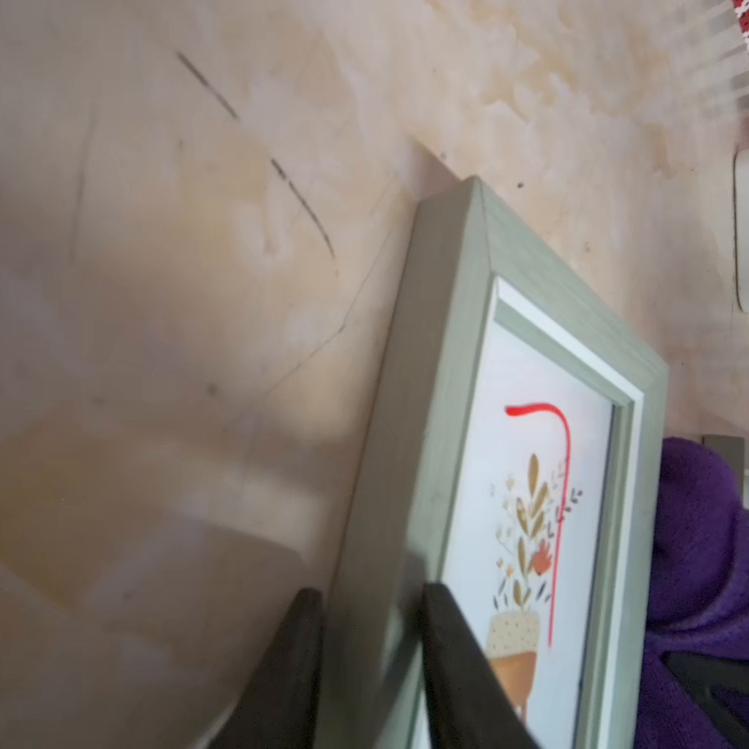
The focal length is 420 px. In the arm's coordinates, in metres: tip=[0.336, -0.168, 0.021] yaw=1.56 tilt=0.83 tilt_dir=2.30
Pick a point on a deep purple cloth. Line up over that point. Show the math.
Deep purple cloth: at (726, 607)
Spot straight below the gripper: (363, 606)
Gap right in the image ~ 0.152 m
Gap up in the image ~ -0.032 m
Image right, in the arm's axes = (cos(yaw), sin(yaw)) = (cos(1.56), sin(1.56)) = (0.011, 1.000)
Image up, in the arm's axes = (-sin(yaw), cos(yaw)) = (-1.000, 0.011)
Move = gap right * image right + gap up * image up = 0.152 * (0.011, 1.000) + (-0.032) * (-1.000, 0.011) = (0.034, 0.152) m
Target = tip + move = (0.336, -0.168) + (0.034, 0.152) = (0.370, -0.016) m
Length of the move = sqrt(0.034**2 + 0.152**2) = 0.156 m
Lined up already (within 0.02 m)? 0.156 >= 0.02, so no
